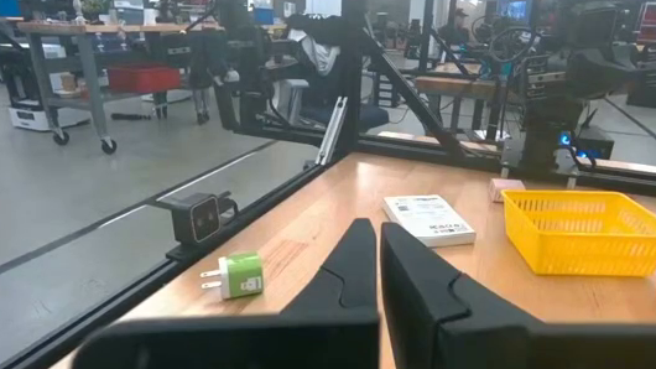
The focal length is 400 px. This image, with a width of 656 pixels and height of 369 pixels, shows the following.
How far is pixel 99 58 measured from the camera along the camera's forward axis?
315.8 cm

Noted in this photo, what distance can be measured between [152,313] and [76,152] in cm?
326.7

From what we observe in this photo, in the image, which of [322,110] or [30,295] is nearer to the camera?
[322,110]

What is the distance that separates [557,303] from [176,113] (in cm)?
451.8

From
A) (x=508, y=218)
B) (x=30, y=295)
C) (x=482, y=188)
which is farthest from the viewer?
(x=30, y=295)

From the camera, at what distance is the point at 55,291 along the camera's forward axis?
1.55 meters

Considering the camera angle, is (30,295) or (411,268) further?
(30,295)

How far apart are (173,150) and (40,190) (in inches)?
37.92

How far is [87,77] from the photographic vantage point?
300.2 centimetres

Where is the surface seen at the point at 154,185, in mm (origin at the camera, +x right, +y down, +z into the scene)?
(-1070, 3, 2524)

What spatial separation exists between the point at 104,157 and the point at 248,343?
11.053 ft

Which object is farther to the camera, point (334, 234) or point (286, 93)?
point (286, 93)

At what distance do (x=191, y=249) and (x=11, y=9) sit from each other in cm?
359.7

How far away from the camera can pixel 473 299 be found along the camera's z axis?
0.07 metres

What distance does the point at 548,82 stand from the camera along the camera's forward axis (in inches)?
20.39

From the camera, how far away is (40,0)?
2.90m

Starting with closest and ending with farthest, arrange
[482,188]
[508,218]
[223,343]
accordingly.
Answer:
[223,343] < [508,218] < [482,188]

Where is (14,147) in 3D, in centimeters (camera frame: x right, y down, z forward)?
(-239.7, -27.9, 315.6)

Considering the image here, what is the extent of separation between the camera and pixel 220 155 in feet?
10.17

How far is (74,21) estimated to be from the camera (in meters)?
2.77

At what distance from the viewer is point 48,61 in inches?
124.08

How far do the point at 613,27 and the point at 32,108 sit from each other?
4116 millimetres

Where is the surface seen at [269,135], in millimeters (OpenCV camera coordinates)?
(-129, -108, 898)
